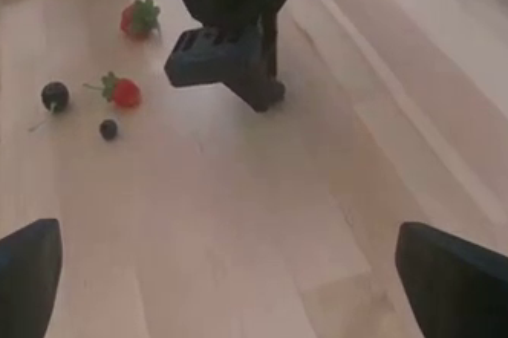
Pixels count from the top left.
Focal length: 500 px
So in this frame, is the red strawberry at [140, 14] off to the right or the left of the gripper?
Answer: left
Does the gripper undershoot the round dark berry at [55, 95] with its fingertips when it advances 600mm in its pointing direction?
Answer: no
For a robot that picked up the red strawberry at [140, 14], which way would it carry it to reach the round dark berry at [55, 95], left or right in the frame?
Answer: left
